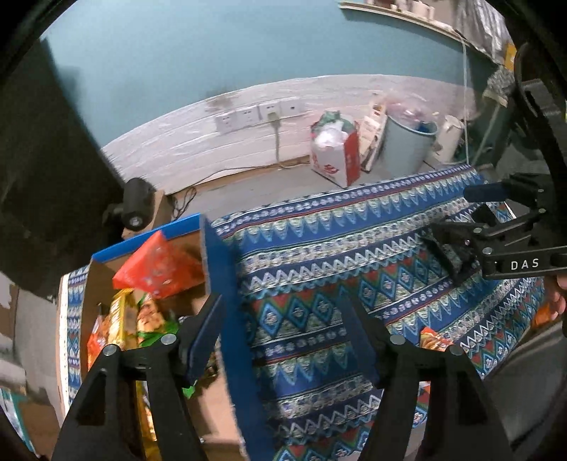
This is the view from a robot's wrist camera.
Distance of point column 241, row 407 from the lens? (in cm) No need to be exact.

Estimated at 15 cm.

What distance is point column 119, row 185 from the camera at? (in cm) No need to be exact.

Depth: 73 cm.

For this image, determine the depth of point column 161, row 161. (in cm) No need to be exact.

Looks like 77 cm.

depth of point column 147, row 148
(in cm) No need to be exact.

That's 70 cm.

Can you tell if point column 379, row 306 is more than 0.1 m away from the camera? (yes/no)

Yes.

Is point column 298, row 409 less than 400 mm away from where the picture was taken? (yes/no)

Yes.

